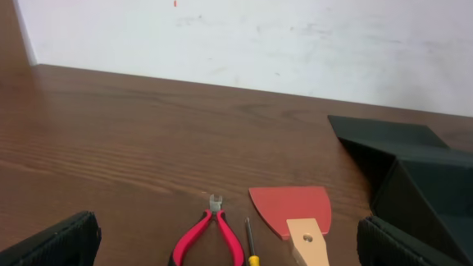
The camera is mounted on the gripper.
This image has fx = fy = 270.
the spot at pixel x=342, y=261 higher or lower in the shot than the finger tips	lower
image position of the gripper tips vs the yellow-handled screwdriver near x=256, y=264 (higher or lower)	higher
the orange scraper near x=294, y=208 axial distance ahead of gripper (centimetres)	16.8
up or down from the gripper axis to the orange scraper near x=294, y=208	down
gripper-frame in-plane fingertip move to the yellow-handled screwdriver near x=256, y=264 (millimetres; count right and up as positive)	[25, -146]
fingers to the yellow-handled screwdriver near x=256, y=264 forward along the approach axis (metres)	0.098
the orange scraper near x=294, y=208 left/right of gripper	right
